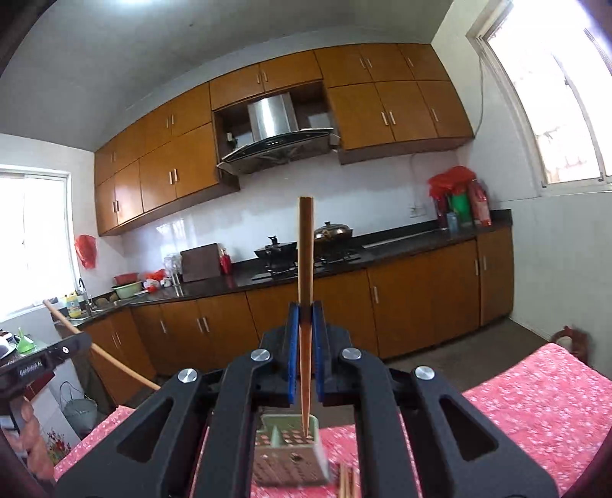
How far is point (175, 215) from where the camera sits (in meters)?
2.078

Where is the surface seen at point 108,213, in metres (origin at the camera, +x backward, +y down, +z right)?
(-1.747, -0.363, -1.996)

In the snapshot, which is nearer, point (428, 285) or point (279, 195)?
point (428, 285)

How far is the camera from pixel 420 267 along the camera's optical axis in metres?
1.336

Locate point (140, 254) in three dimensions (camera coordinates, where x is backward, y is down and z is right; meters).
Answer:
(-2.166, 0.064, -1.841)

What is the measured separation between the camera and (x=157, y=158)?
1637 mm

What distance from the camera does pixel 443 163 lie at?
179.0 centimetres

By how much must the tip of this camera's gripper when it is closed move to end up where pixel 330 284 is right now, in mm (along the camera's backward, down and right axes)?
(-1268, 173, 148)

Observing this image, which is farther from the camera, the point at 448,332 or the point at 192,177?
the point at 192,177

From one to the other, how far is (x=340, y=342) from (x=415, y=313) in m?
1.503

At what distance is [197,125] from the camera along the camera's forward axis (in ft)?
5.178

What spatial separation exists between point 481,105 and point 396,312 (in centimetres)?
166.3

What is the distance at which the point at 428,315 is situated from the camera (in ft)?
4.466

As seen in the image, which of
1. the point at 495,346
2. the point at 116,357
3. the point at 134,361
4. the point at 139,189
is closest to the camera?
the point at 495,346

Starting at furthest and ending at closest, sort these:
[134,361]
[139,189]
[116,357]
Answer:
1. [139,189]
2. [134,361]
3. [116,357]

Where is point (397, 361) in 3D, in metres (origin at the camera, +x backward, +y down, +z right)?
(-1.424, 0.782, 0.642)

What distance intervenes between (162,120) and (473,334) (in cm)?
314.0

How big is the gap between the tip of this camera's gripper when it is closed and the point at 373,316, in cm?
138.8

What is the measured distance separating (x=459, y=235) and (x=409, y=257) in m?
0.417

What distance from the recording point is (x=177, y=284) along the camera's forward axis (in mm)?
1992

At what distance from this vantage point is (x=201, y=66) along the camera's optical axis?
1.568m

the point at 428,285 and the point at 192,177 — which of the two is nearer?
the point at 428,285

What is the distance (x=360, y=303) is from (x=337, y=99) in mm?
1429

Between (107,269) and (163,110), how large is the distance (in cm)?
173.2

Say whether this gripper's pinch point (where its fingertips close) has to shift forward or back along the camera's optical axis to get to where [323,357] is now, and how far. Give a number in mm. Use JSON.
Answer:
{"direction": "back", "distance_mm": 53}

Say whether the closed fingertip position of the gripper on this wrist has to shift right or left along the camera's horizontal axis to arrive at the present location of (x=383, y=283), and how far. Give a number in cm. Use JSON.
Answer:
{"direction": "right", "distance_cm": 47.1}

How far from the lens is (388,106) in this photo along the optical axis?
1440mm
